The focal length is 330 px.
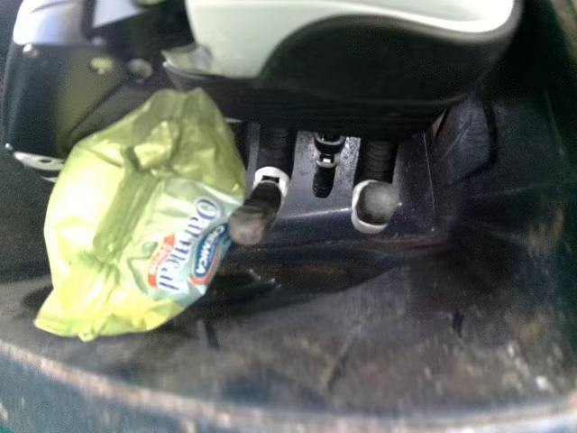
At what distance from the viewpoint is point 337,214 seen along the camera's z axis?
335mm

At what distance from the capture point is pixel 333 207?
341 mm

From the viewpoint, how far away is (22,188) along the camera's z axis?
0.705 ft

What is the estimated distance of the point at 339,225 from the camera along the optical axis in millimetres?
329

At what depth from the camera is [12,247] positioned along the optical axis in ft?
0.664

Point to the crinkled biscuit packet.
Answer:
(136, 217)

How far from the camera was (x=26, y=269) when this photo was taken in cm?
21.2
